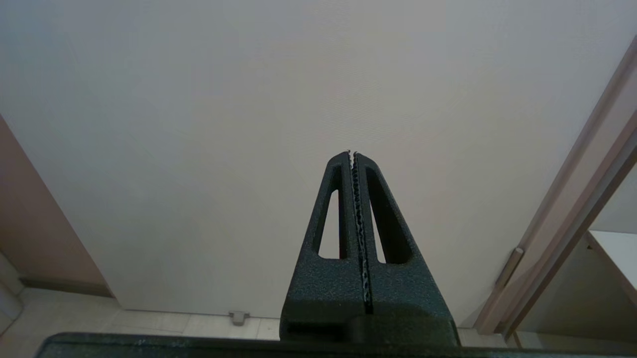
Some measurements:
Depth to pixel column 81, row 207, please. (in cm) 55.4 centimeters
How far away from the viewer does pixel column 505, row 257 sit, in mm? 575 millimeters
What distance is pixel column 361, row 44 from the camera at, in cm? 33.5 centimeters
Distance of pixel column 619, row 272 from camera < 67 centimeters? yep
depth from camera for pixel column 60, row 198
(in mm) 544 millimeters
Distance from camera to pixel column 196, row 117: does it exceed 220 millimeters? yep
